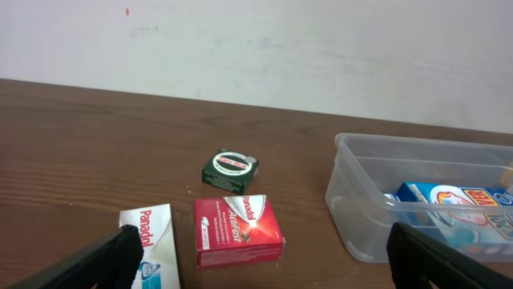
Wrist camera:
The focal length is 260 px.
* **the red box at (239, 238) lateral displacement from the jaws (centimetres; use signs: + is right):** -1.9
* **the white box at (157, 272) target offset from the fingertips (centimetres; count right and down and forward as positive):** [-8.6, +12.2, +8.0]
* **the red box at (239, 238) depth estimate (centimetres):** 26.1
* **the green box at (228, 171) forward offset from the gripper tips along the approach axis (centimetres):** 23.5
* **the green box at (228, 171) left or right of hand:** left
